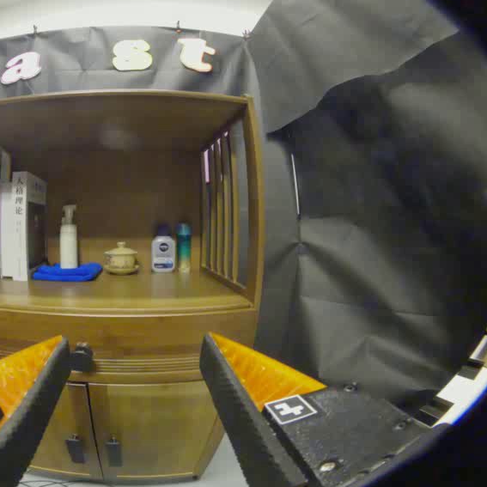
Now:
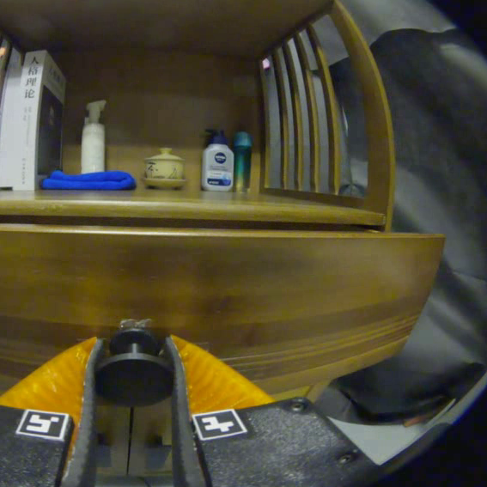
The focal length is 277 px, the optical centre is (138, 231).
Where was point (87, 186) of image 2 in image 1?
[64, 279]
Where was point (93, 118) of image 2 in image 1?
[67, 219]
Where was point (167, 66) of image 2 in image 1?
[125, 168]
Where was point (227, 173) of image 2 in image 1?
[169, 258]
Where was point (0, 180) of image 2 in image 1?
[3, 272]
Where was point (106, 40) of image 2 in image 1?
[75, 148]
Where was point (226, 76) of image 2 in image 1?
[172, 172]
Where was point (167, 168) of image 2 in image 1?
[121, 261]
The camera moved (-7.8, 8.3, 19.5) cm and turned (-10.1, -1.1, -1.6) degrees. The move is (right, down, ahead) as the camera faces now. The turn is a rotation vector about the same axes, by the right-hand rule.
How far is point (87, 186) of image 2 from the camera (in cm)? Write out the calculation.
In image 1: (64, 279)
Lens distortion: too large to triangulate
Depth ≈ 39.3 cm
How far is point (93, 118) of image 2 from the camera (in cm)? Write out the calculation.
In image 1: (67, 219)
Lens distortion: too large to triangulate
Depth ≈ 48.8 cm
